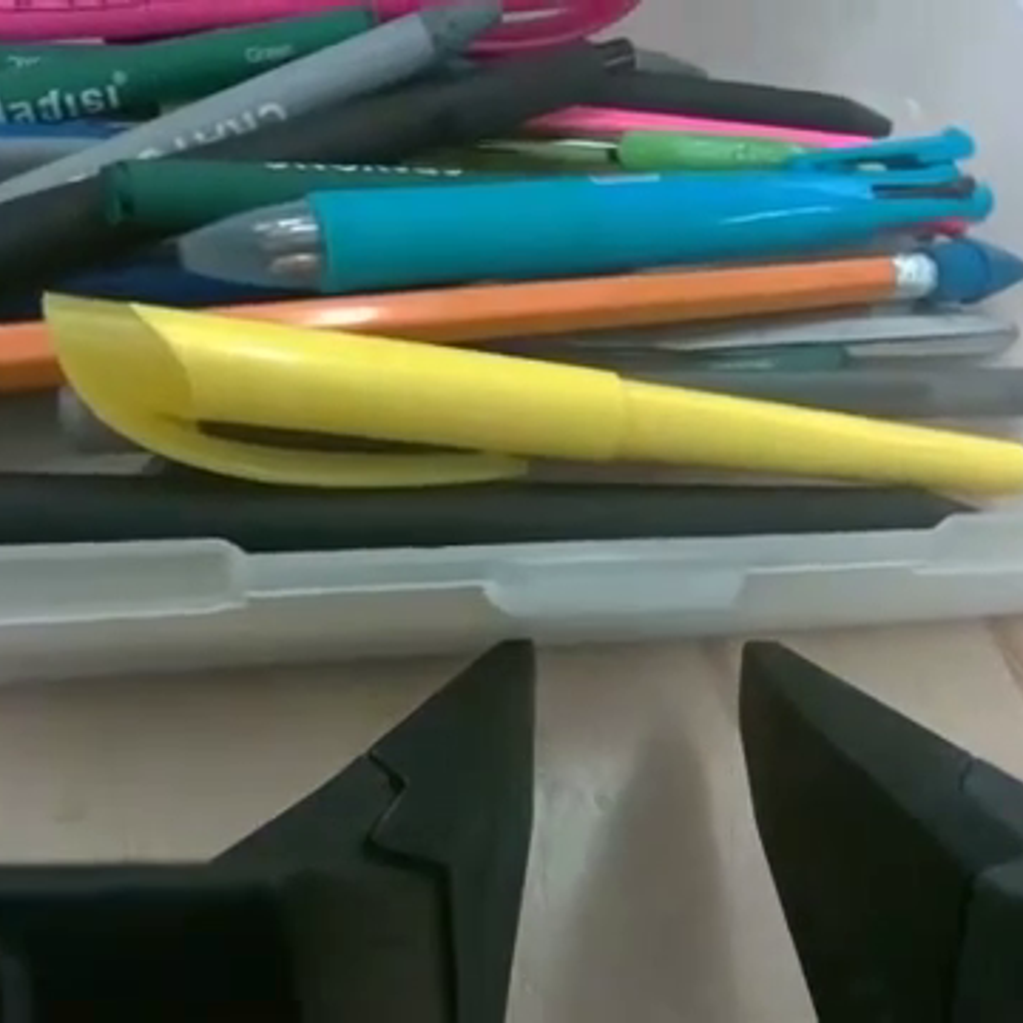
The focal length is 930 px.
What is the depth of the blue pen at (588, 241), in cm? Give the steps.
Real size ≈ 1.2 cm
Edge pixels: (583, 179), (592, 275)
Size in pixels = √((592 − 583)² + (275 − 179)²) = 96 px
Depth = focal length × real size ÷ size in pixels = 930 × 1.2 ÷ 96 = 11.6 cm
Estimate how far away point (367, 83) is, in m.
0.126
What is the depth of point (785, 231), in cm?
12.9
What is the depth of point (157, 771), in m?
0.104
